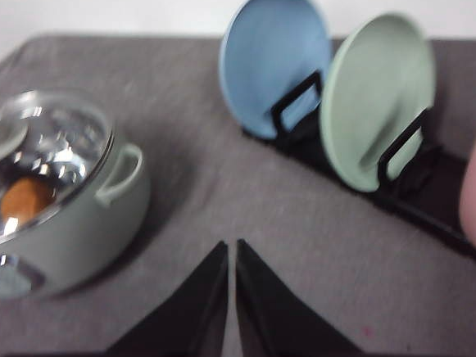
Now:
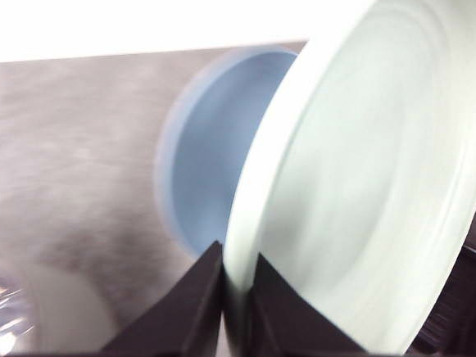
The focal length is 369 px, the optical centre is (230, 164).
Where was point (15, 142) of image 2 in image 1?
[67, 80]
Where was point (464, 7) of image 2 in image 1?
out of view
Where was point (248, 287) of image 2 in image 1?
on the gripper
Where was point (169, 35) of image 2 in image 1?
[208, 20]
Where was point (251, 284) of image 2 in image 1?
on the gripper
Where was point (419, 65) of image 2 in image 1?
out of view
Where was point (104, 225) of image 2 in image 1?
[143, 130]
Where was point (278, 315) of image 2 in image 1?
on the gripper
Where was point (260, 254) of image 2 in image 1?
on the gripper
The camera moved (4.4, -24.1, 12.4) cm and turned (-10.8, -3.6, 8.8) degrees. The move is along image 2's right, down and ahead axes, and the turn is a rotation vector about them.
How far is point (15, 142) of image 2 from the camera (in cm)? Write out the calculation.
Same point in image 1: (67, 80)
Lens distortion: small
With the camera's turn undone = (67, 80) rotated by (10.8, 3.6, -8.8) degrees = (69, 32)
Parallax in y = 32 - 142 = -110 px
Pixels from centre = 32 - 164 = -132 px
Depth = (focal length · move down - pixels from centre · move ahead) / parallax = (369 · (-24.1) - (-132) · 12.4) / (-110) = (-8892.9 - (-1636.8)) / (-110) = -7256.1 / (-110) = 66.0 cm
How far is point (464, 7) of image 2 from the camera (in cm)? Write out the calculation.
Same point in image 1: out of view, so can't triangulate
Depth by eye ≈ 14.7 cm
